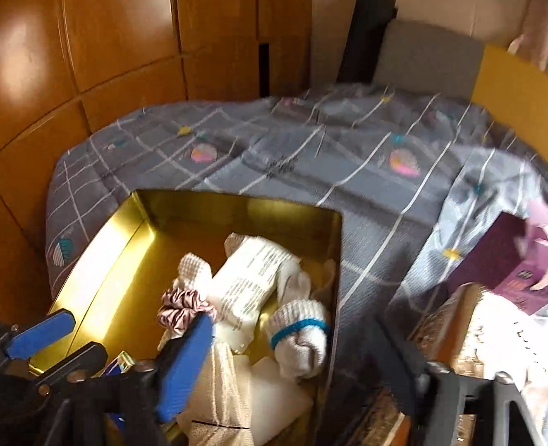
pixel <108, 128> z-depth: 25.5 inches.
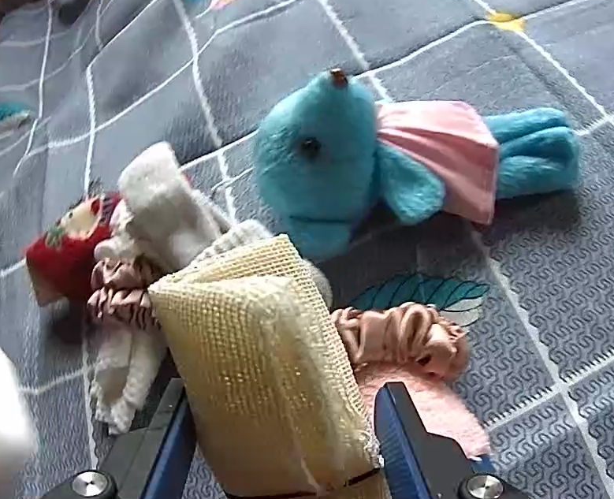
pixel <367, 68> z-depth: 11.3 inches.
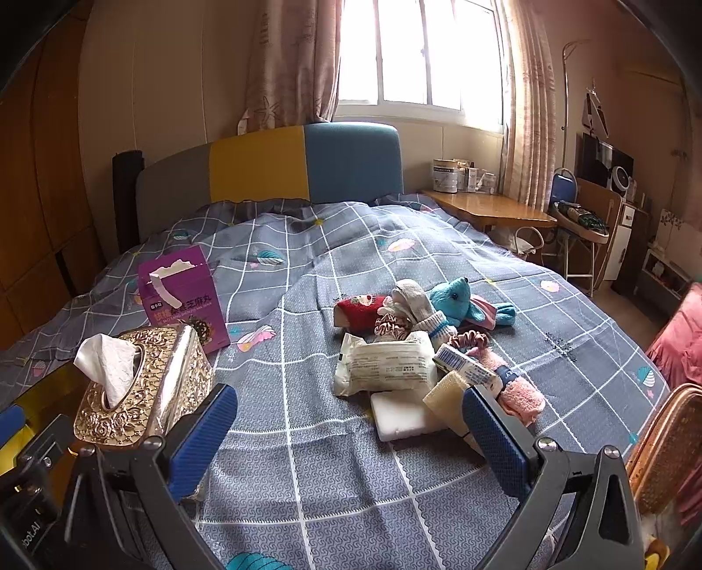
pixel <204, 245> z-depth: 24.3 inches.
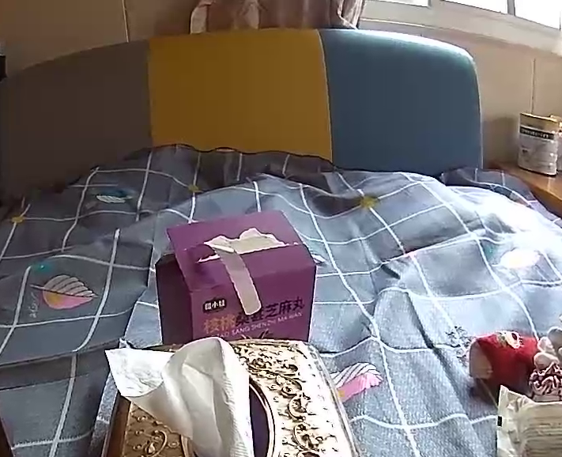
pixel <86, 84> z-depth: 40.2 inches.
